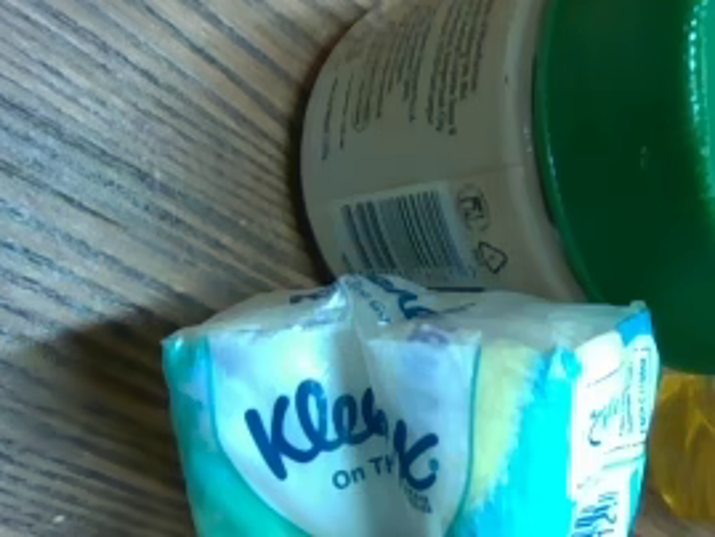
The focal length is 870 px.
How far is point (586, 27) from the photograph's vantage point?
0.10 meters

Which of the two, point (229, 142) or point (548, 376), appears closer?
point (548, 376)

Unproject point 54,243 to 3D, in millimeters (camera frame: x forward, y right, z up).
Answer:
(134, -42, 3)

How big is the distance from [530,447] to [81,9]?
0.10 m

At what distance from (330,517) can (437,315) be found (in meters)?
0.02

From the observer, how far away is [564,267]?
10.6 centimetres

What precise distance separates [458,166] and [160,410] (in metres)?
0.06

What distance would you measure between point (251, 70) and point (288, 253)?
0.03 meters

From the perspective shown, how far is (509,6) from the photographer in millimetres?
107

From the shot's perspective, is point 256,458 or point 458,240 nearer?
point 256,458

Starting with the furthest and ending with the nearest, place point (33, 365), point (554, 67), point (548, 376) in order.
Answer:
point (33, 365), point (554, 67), point (548, 376)

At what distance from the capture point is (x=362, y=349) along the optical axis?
89 mm

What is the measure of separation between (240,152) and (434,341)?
0.08 metres

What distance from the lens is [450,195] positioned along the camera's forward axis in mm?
118

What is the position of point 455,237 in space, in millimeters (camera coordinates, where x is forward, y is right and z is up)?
(120, 14, 4)

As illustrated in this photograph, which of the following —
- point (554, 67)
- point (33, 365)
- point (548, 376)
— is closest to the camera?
point (548, 376)

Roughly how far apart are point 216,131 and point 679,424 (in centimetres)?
11.6

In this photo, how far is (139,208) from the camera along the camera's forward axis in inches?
5.51

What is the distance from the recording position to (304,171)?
149 mm

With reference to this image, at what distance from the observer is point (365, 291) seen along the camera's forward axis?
3.93 inches

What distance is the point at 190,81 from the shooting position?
0.14 meters

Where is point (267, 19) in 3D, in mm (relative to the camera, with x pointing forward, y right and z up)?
(152, -14, 41)

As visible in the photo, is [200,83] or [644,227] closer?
[644,227]
